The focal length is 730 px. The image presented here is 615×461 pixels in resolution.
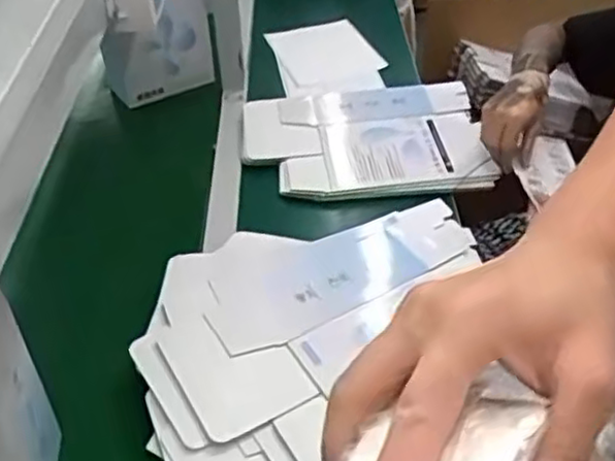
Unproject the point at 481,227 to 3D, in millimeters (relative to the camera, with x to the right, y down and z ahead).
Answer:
(276, -5, 1150)

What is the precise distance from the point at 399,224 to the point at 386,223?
0.016 m

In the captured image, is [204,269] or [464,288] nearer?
[464,288]

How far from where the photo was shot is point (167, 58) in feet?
3.958

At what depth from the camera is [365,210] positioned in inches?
38.83

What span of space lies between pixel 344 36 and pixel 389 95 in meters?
0.278

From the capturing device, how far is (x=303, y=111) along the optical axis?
114.0 centimetres

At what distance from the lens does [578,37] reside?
1.085m

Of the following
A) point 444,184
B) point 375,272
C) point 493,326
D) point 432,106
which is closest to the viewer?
point 493,326

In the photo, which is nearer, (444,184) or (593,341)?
(593,341)

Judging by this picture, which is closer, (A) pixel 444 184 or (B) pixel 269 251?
(B) pixel 269 251

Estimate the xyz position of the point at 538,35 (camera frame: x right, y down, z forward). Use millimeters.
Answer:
(345, -292, 1079)

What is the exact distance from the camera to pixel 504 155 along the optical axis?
0.944 m

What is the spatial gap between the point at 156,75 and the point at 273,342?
0.636 meters

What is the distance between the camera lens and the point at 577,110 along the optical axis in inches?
66.24

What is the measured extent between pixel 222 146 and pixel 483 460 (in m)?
0.891

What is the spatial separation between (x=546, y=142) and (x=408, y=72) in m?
0.723

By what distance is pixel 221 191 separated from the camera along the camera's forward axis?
1.100 metres

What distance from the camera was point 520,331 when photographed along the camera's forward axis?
29.6cm

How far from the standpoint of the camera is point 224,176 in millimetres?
1110

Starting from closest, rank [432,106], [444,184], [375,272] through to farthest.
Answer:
[375,272], [444,184], [432,106]

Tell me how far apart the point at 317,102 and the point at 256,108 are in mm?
97

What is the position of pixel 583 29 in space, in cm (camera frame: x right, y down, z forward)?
(41.2, -30.0, 107.5)
